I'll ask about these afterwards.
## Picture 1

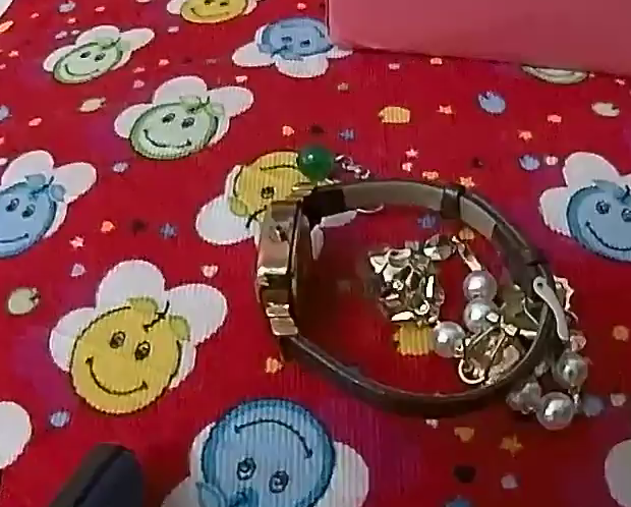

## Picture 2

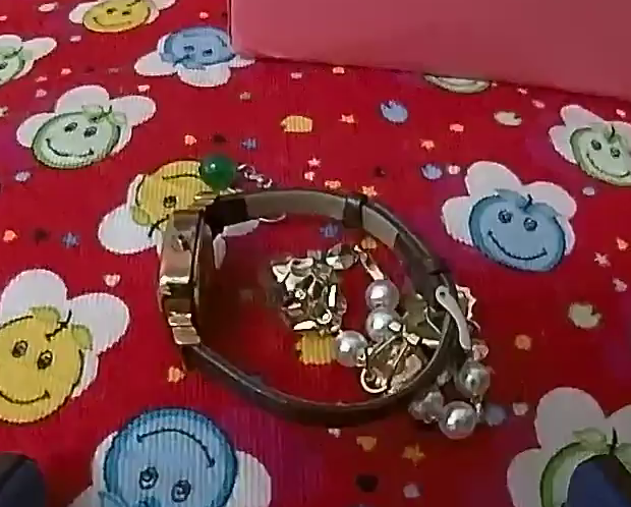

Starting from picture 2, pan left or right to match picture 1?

left

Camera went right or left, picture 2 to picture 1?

left

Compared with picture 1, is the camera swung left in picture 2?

no

